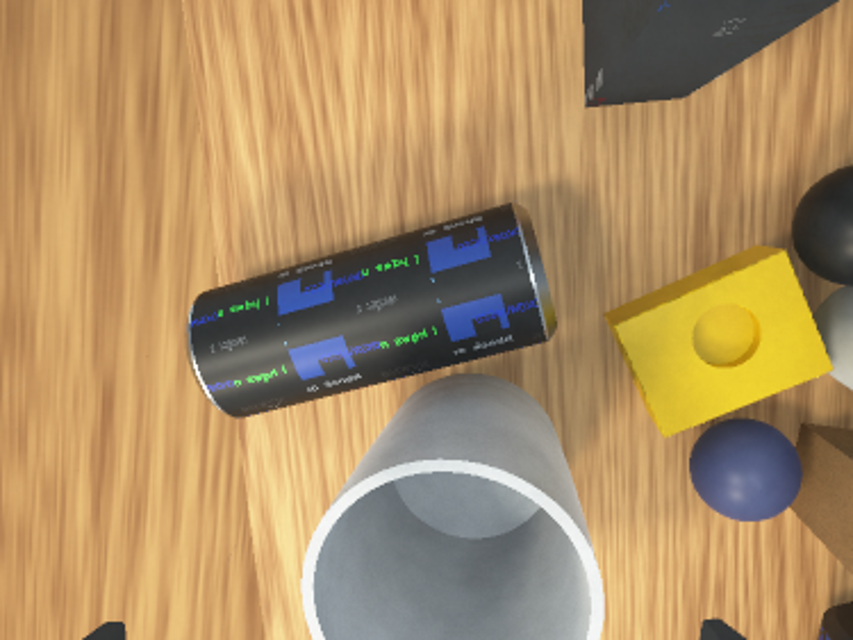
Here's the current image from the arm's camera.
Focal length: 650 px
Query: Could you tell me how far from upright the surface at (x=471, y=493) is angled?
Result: ~90°.
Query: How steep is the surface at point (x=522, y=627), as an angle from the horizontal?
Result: ~88°.
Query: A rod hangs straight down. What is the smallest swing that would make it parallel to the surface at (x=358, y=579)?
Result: ~2°.
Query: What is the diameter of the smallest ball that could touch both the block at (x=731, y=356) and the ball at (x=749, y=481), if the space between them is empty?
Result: ~7 mm.
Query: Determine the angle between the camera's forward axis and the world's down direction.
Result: ~12°.
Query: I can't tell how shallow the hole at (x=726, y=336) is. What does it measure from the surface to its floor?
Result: ~7 mm.
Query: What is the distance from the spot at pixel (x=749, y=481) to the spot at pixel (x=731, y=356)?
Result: ~46 mm.
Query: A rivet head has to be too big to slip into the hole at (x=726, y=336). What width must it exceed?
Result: ~24 mm.
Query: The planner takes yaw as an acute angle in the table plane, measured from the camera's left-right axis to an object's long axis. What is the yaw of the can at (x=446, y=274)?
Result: ~16°.
